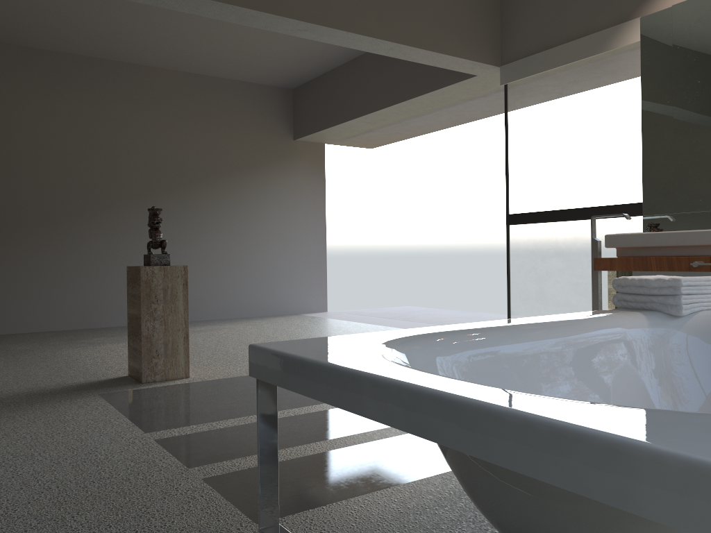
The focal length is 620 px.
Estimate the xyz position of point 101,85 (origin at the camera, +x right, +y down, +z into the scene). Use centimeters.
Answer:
(-283, -195, 686)

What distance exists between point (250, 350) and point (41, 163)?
593 centimetres

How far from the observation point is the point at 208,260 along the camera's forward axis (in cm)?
754

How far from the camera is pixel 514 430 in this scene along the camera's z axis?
859 mm

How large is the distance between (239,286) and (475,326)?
20.1 ft

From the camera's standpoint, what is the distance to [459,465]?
129 centimetres

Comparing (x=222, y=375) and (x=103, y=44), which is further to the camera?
(x=103, y=44)

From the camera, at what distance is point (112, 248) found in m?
6.91

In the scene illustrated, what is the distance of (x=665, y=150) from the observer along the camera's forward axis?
3996mm

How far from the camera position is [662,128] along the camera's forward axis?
4.01m

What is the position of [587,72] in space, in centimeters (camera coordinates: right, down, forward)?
(384, -310, 1017)

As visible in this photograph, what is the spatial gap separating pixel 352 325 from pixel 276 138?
2882mm

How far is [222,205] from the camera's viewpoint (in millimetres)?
7642

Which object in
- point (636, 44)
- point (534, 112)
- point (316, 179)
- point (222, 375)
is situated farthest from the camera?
point (636, 44)

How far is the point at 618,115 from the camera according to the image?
22.4 ft

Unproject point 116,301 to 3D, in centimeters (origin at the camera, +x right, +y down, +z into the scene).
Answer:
(-269, 46, 694)

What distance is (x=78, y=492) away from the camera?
6.35 ft

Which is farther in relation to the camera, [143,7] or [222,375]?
[143,7]

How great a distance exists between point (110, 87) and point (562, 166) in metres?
5.32

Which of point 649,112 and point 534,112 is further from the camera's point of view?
point 534,112

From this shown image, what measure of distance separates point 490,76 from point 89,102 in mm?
4341

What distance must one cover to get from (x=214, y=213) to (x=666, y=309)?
19.9ft

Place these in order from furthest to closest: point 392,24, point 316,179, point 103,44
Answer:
point 316,179 > point 103,44 > point 392,24
